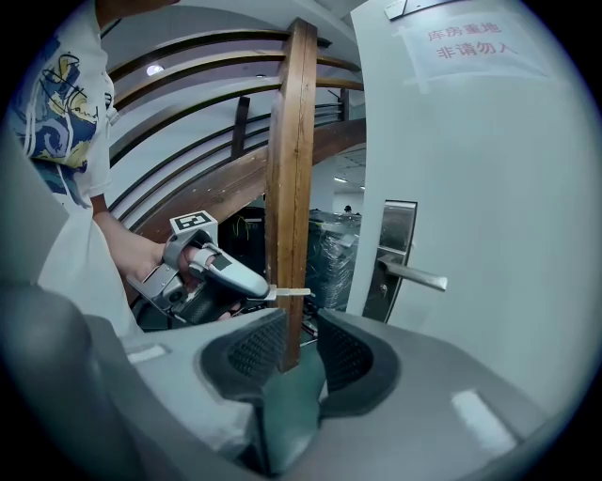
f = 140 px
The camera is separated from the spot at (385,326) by 2.8 in.
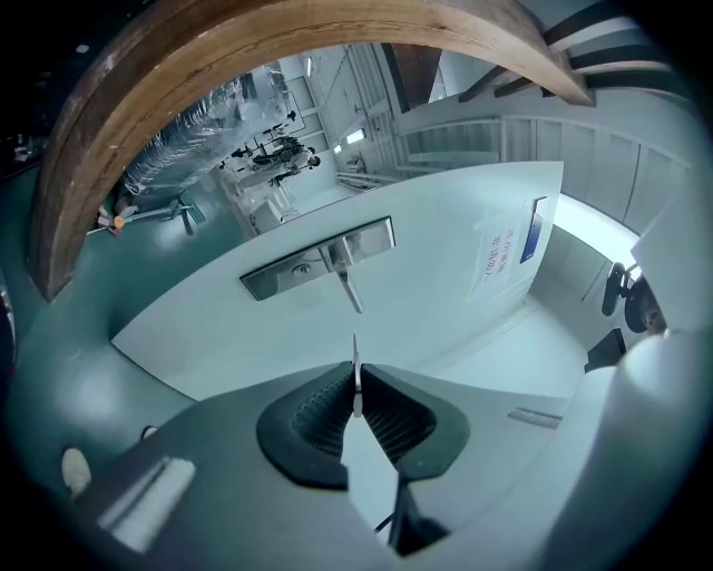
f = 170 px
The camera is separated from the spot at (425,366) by 29.5 in.
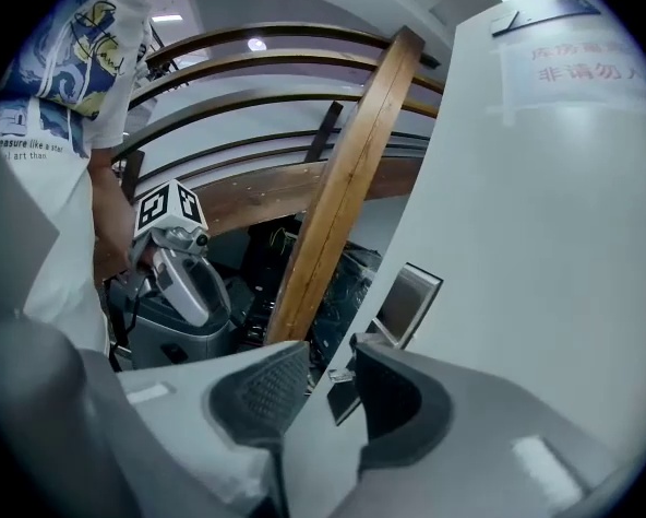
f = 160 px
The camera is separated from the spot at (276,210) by 24.1 in.
